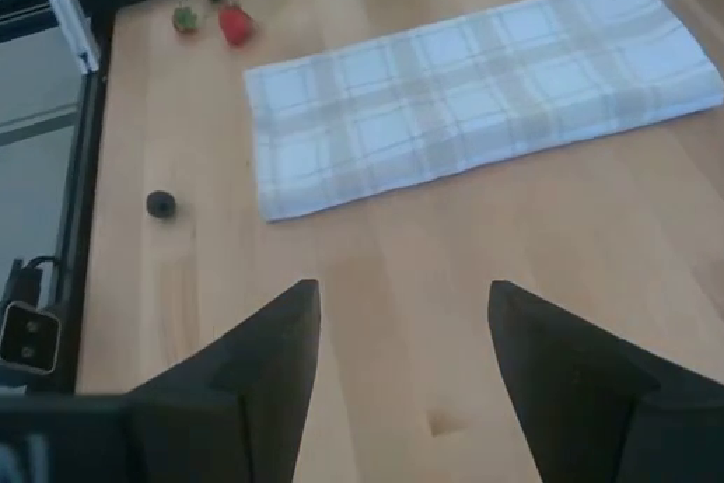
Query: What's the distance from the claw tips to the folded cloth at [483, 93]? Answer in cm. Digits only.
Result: 29.9
